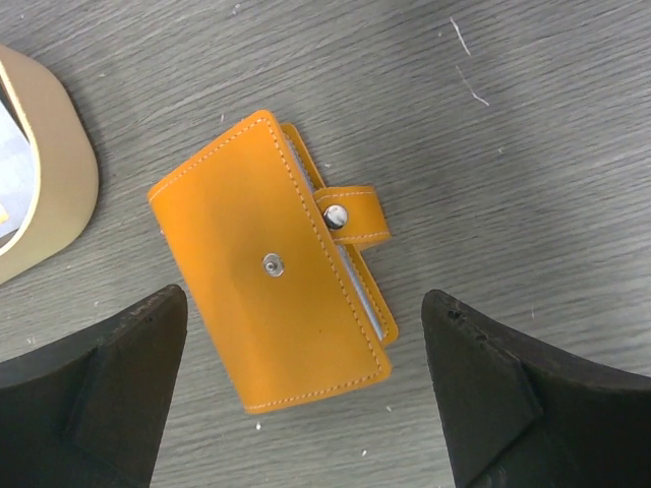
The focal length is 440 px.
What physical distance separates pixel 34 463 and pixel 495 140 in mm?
175

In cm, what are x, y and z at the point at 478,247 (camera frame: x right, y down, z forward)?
(6.2, 0.1, 18.0)

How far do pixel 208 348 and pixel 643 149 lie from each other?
0.197m

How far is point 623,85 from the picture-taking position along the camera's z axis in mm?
168

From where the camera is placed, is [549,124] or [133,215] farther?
[133,215]

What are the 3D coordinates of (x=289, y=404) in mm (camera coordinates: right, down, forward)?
(-14, 61, 167)

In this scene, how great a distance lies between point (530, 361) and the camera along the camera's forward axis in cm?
8.4

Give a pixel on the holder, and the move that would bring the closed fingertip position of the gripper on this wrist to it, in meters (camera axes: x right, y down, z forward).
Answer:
(255,244), offset (-0.018, -0.019, 0.013)

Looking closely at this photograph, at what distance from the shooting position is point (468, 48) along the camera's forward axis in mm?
177

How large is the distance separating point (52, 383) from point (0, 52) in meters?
0.163

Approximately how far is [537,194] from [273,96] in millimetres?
117

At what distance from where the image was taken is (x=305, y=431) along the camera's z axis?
0.198 metres

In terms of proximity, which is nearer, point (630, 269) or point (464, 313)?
point (464, 313)

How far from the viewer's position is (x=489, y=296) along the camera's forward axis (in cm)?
18.1

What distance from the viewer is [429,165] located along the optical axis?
0.596ft

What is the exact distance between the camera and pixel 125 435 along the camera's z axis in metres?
0.098

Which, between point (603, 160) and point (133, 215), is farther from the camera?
point (133, 215)

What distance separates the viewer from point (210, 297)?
0.579 ft
